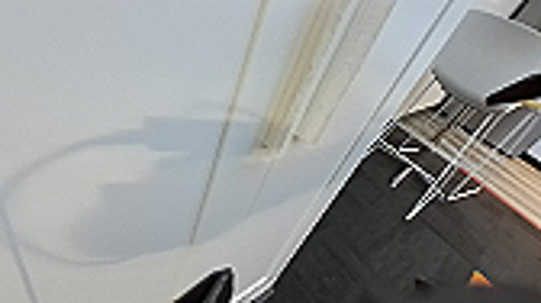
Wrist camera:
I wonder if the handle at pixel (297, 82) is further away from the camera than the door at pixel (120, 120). yes
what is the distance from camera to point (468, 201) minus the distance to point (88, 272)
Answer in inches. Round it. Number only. 76
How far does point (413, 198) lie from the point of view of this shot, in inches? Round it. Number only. 81
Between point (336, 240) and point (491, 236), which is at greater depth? point (491, 236)
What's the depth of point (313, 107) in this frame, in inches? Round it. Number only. 15
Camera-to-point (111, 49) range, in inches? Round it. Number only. 7
